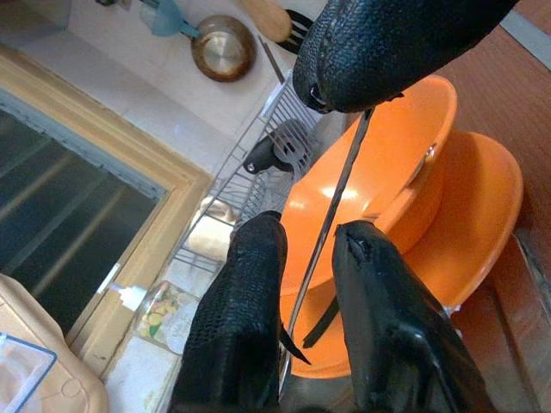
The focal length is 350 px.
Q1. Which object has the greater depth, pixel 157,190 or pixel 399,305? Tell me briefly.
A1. Pixel 157,190 is the farther one.

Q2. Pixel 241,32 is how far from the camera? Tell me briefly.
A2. Roughly 73cm from the viewpoint.

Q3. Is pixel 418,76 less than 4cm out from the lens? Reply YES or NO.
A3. NO

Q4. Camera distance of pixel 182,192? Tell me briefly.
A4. I'd say 77cm.

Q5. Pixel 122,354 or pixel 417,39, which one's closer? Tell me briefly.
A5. Pixel 417,39 is the nearer one.

